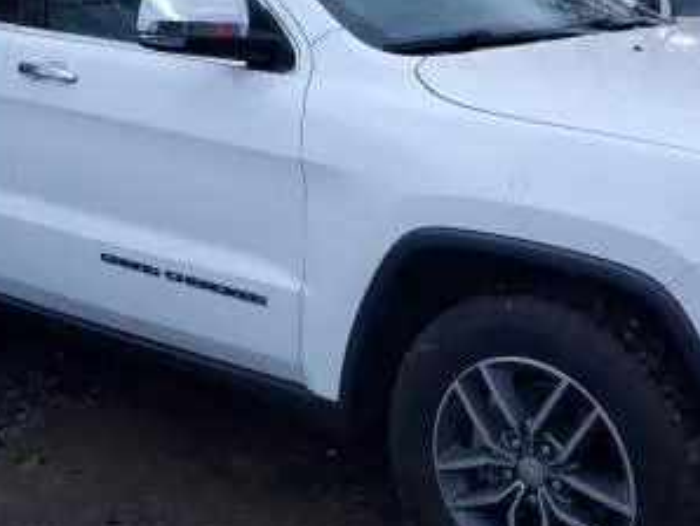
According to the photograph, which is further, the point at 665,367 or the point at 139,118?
the point at 139,118

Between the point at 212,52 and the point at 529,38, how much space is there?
0.91m

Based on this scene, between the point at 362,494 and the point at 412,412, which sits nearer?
the point at 412,412

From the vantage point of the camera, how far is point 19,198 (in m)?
4.12

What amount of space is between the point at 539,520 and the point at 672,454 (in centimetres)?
48

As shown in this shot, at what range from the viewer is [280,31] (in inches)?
135

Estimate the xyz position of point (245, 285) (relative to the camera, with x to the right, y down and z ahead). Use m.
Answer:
(-0.28, 0.06, 3.49)

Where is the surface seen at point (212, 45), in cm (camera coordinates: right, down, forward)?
(-35, -56, 335)

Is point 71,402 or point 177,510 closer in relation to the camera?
point 177,510

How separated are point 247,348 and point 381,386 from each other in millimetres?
387

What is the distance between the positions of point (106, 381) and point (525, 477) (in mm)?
2308

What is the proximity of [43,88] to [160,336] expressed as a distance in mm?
848

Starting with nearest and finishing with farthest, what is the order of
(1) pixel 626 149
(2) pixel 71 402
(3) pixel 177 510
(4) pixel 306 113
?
1. (1) pixel 626 149
2. (4) pixel 306 113
3. (3) pixel 177 510
4. (2) pixel 71 402

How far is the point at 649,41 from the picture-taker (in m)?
3.71

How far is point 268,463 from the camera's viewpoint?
14.0 feet

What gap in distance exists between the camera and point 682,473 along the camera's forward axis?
276 cm

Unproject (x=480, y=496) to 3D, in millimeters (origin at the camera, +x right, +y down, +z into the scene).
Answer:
(326, 584, 3221)

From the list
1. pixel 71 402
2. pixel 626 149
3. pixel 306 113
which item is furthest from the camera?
pixel 71 402

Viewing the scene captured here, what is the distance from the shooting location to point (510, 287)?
3.10 m

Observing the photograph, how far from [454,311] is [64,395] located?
2.21 m

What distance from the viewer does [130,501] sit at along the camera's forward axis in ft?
13.2

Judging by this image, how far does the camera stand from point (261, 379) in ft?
11.7

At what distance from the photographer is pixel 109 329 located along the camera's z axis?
3982 mm
